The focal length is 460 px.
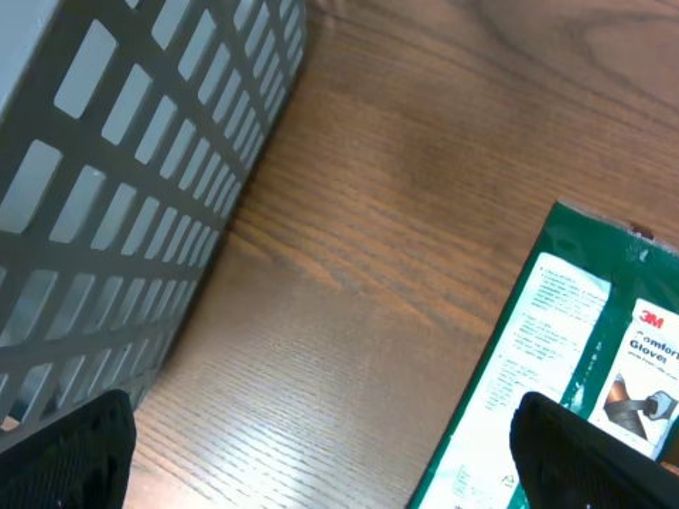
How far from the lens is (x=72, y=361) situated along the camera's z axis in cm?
18.0

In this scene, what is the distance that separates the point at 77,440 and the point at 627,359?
33.8 cm

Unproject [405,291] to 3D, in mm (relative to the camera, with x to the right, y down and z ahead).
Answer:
(48, 28, 341)

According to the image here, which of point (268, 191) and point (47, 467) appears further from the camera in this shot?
point (268, 191)

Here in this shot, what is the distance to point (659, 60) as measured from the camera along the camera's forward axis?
352mm

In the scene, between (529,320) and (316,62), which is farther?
(316,62)

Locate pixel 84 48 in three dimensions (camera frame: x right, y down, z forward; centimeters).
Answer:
(-6.7, -5.4, 11.6)

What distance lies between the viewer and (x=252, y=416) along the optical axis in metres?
0.337

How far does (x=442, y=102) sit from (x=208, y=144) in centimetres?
20.8

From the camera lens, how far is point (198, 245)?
0.272 m

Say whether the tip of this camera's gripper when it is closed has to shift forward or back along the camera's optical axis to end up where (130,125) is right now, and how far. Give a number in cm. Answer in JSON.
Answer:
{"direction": "forward", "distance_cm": 5.4}

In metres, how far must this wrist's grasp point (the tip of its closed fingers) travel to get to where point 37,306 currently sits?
0.105

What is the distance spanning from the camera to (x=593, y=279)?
1.074ft

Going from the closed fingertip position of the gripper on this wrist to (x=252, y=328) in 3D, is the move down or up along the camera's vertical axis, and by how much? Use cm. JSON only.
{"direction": "down", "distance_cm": 2.2}

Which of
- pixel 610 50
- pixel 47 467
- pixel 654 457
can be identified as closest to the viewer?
pixel 47 467

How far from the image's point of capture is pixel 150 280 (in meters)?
0.223

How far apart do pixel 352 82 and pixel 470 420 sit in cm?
26.6

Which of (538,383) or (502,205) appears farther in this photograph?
(502,205)

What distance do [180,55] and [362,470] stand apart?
0.950 feet

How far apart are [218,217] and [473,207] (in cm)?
18.5

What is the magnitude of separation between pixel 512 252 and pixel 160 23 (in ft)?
0.913

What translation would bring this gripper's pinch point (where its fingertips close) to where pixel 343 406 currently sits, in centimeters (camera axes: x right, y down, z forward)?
(0.7, 7.7, 23.9)

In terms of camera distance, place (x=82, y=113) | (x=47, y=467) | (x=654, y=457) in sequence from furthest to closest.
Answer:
(x=654, y=457) > (x=82, y=113) > (x=47, y=467)

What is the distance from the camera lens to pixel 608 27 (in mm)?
358

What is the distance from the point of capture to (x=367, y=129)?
1.175 ft

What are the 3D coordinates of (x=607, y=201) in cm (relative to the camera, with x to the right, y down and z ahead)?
(19.4, -3.9, 34.1)

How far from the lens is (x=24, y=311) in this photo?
0.449 feet
